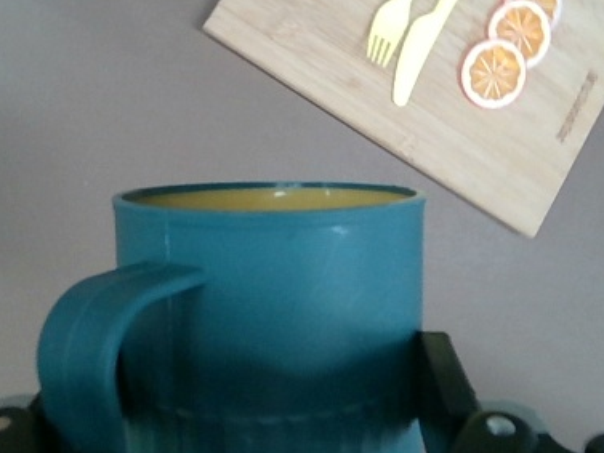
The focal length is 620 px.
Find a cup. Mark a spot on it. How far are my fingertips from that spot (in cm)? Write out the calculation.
Where the fingertips would meet: pixel (267, 377), depth ≈ 16.4 cm
Cup: pixel (228, 375), depth ≈ 11.9 cm
Ahead = object depth - fingertip depth = 11.9 - 16.4 = -4.5 cm
Right of the fingertips ≈ -0.5 cm
Down from the fingertips ≈ -1.7 cm
Total distance = √(ahead² + right² + down²) = √((-4.5)² + (-0.5)² + (-1.7)²) = 4.8 cm
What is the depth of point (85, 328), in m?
0.11
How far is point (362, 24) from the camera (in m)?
0.49
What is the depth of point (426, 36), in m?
0.50
